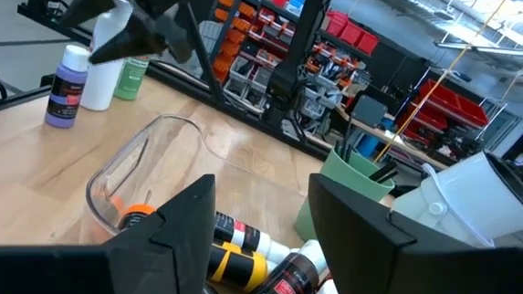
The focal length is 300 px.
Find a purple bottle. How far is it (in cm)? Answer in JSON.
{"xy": [65, 86], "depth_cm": 34.3}
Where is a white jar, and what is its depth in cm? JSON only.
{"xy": [99, 88], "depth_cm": 42.6}
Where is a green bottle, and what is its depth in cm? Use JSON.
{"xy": [131, 75], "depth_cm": 49.8}
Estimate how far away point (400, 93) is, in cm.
355.3
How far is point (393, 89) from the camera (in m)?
3.577
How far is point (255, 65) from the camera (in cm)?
238.0
